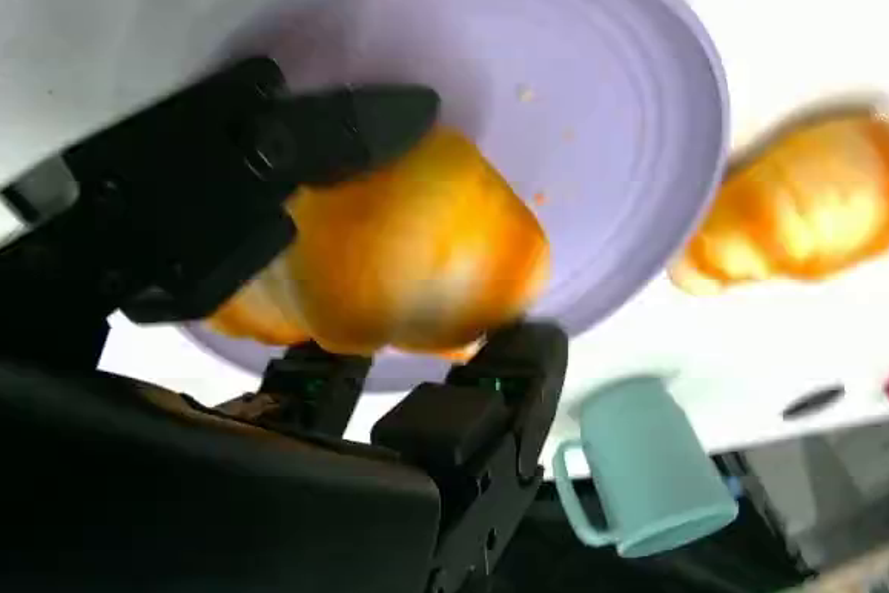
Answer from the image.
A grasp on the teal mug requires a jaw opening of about 0.10 meters.
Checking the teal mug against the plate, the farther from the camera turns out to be the teal mug.
